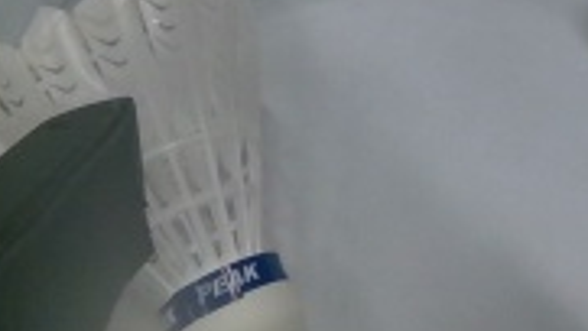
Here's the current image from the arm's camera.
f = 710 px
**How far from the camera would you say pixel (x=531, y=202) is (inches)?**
6.3

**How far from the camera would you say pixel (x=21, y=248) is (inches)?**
2.8

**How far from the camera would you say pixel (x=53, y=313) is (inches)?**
3.0

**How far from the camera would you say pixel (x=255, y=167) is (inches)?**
5.9

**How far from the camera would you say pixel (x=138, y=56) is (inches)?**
5.5

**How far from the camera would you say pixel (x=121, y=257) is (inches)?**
3.7

